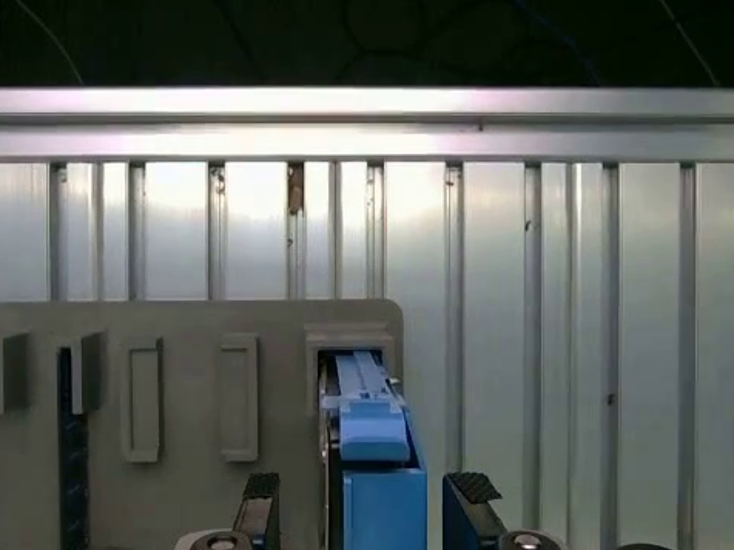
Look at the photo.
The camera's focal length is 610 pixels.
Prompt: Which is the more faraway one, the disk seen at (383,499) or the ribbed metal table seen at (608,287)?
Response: ribbed metal table

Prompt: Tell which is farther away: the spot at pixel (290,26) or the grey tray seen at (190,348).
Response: spot at pixel (290,26)

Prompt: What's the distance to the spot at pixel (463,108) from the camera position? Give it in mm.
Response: 310

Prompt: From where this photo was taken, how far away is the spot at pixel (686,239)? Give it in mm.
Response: 323

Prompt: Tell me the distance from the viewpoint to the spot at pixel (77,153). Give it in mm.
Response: 297

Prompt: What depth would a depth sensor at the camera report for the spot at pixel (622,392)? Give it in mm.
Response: 321

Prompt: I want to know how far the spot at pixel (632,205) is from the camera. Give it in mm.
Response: 319

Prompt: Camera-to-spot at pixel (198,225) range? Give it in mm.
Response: 302

